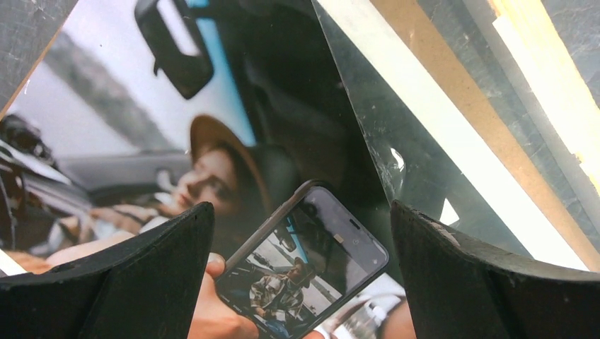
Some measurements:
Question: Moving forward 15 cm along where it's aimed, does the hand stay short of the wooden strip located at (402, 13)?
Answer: No

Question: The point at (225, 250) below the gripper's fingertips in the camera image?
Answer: Yes

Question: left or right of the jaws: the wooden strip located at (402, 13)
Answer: Right

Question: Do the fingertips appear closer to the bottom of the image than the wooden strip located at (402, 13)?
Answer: Yes

